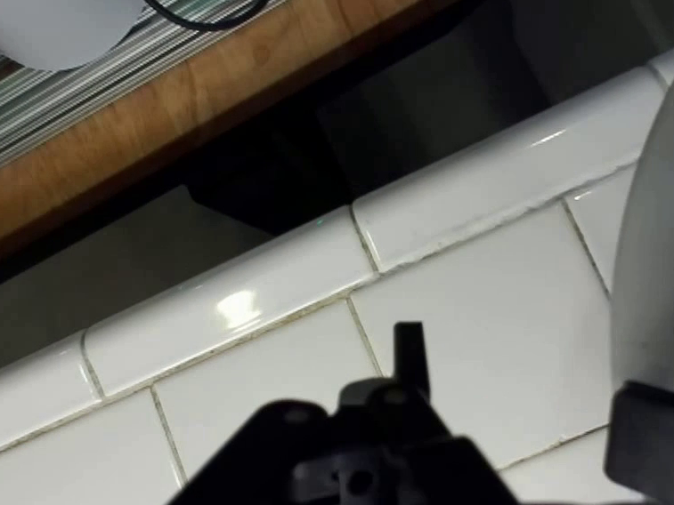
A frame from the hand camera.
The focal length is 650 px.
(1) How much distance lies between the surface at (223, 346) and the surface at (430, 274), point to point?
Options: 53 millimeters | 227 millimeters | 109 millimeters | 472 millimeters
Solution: 109 millimeters
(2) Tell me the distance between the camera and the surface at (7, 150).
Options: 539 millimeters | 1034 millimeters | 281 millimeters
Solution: 539 millimeters
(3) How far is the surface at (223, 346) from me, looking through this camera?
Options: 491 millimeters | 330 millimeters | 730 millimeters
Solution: 330 millimeters
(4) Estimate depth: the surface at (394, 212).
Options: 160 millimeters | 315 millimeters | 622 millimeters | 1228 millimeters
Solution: 315 millimeters
